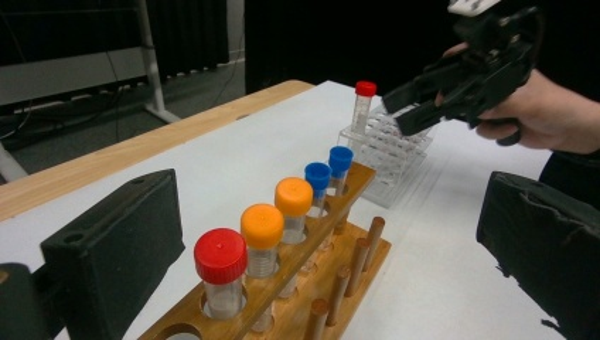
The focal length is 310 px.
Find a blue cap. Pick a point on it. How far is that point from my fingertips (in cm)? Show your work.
Where the fingertips would meet: at (326, 190), depth ≈ 11.4 cm
Blue cap: at (317, 170), depth ≈ 19.6 cm
Ahead = object depth - fingertip depth = 19.6 - 11.4 = 8.2 cm
Right of the fingertips ≈ 0.2 cm
Down from the fingertips ≈ -0.7 cm
Straight-line distance = sqrt(ahead^2 + right^2 + down^2) = sqrt(8.2^2 + 0.2^2 + (-0.7)^2) = 8.2 cm
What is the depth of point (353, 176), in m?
0.255
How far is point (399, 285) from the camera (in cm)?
27.2
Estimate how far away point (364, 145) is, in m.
0.345
